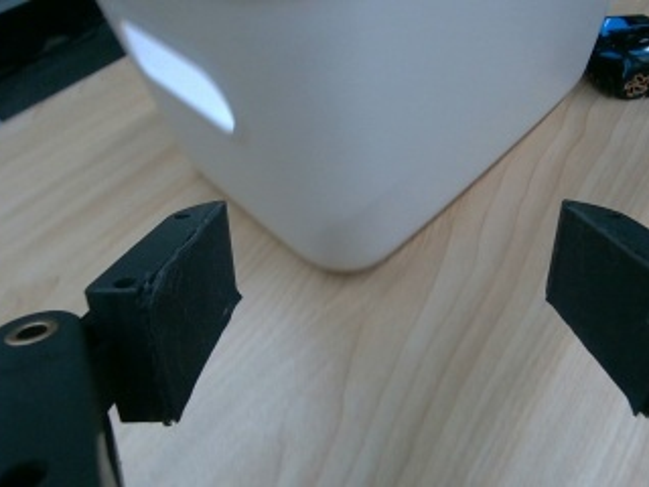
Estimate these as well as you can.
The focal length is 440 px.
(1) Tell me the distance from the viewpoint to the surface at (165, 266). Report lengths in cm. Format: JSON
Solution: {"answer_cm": 7.6}
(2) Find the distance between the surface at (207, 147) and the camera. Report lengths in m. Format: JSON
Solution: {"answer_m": 0.240}
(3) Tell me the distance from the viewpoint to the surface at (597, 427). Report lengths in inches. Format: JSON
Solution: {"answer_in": 6.8}
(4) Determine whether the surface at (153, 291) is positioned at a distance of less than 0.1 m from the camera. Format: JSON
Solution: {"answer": true}
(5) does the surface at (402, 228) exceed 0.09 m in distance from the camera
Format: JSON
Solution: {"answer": true}
